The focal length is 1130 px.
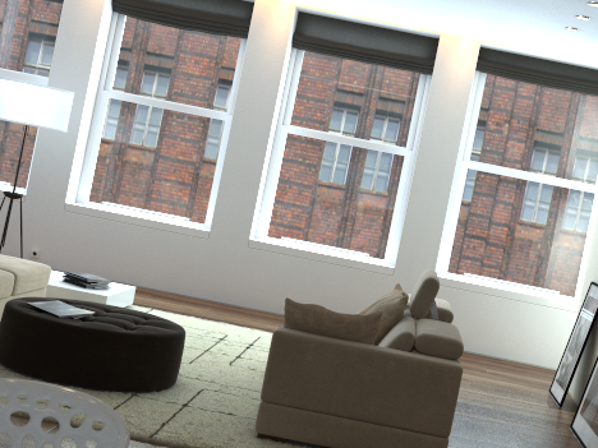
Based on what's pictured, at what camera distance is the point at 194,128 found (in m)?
11.5

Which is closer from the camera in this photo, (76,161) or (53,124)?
(53,124)

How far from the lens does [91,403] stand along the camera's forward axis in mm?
2576

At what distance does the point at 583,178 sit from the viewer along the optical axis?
1119 centimetres

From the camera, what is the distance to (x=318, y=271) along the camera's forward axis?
11.1 meters

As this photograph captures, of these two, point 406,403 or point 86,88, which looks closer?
point 406,403

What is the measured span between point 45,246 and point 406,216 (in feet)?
11.7

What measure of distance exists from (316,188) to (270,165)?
0.52 metres

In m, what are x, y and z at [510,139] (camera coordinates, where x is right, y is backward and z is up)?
(2.13, -11.25, 0.85)

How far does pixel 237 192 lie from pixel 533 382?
3428mm

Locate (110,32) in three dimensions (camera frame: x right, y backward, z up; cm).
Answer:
(-189, -1160, 193)

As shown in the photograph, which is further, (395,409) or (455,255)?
(455,255)

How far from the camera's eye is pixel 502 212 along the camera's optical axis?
36.9 ft

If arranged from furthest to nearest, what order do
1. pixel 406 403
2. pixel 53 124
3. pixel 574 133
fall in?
pixel 574 133 → pixel 53 124 → pixel 406 403

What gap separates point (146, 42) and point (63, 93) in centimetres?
161

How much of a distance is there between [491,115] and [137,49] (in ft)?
11.9

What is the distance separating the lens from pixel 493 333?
10957 millimetres

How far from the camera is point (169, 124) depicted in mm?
11564

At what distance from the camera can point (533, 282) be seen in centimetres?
1123

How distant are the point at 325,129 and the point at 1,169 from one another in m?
3.29

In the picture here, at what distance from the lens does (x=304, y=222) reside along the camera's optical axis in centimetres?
1145

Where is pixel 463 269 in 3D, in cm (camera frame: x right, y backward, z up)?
(165, -1130, -46)

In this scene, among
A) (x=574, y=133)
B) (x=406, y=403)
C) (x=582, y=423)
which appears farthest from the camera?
(x=574, y=133)
